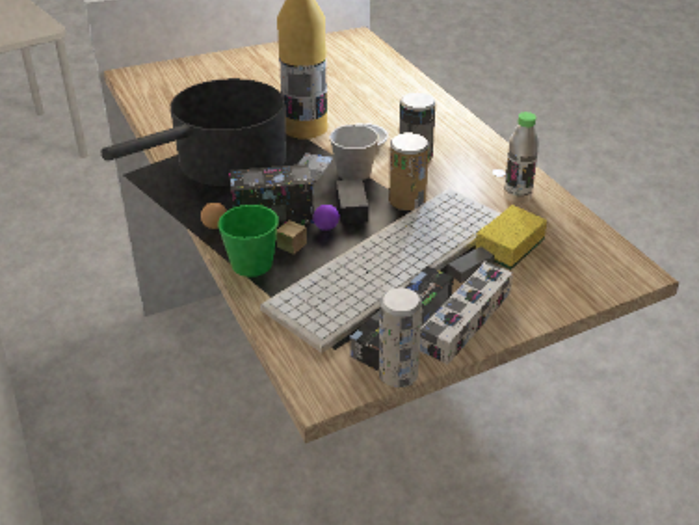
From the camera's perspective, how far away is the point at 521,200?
1468mm

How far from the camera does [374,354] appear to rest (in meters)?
1.143

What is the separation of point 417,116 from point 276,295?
17.91 inches

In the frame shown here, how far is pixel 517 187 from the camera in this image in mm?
1452

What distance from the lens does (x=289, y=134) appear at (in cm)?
166.0

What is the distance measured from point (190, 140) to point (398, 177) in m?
0.368

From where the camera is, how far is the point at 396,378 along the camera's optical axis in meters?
1.120

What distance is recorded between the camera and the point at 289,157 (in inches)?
62.87

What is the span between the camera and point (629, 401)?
2048 millimetres

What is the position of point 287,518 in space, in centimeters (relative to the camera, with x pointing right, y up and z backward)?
(-12.6, -52.9, -182.7)

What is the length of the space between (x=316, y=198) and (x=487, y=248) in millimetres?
330

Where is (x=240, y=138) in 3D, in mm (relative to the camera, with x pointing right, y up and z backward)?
(-186, 213, -1462)

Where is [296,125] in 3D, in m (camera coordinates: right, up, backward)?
(-0.103, 0.265, -1.636)

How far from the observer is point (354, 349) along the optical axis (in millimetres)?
1166

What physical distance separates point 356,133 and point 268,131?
164mm

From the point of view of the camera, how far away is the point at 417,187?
4.664 ft
